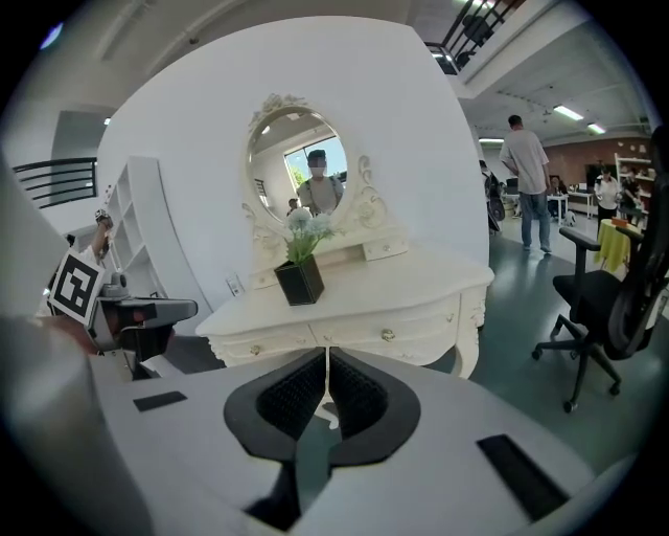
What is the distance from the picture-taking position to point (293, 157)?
636mm

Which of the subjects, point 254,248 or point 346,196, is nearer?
point 346,196

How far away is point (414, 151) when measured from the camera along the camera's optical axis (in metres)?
0.556

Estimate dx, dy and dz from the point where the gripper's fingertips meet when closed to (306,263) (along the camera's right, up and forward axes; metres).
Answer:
(-0.066, 0.067, 0.310)

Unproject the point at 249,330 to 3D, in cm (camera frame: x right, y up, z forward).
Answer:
(-25.2, -18.3, 41.9)

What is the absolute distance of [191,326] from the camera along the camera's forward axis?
845mm

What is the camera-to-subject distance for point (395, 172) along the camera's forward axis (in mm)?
593

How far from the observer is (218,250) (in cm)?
82.6

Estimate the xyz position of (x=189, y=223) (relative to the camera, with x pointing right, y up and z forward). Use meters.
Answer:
(-0.937, 0.292, 0.795)

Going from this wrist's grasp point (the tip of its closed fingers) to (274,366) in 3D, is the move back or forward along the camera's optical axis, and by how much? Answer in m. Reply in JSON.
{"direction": "back", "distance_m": 0.030}

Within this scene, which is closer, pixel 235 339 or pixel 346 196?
pixel 235 339

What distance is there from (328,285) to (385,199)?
440mm

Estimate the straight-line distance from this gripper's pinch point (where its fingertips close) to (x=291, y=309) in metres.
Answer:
0.364

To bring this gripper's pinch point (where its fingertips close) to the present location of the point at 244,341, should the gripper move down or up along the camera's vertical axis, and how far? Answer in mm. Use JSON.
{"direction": "down", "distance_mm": 183}

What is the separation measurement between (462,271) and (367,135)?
0.637 m

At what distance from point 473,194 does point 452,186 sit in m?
0.135

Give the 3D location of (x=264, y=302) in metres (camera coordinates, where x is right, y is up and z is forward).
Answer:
(-0.258, -0.125, 0.557)

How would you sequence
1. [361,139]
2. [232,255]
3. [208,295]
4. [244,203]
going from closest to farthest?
[361,139]
[244,203]
[232,255]
[208,295]

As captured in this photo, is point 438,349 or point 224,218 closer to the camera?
point 438,349

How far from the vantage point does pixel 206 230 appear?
0.795 m

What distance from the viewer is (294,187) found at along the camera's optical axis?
68.6cm

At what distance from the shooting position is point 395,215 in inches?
25.59

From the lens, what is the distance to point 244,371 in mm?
68

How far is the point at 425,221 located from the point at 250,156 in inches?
34.98

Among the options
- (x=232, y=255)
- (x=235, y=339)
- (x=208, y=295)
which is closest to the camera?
(x=235, y=339)

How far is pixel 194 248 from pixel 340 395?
4.030 ft

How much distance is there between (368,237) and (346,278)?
186 millimetres
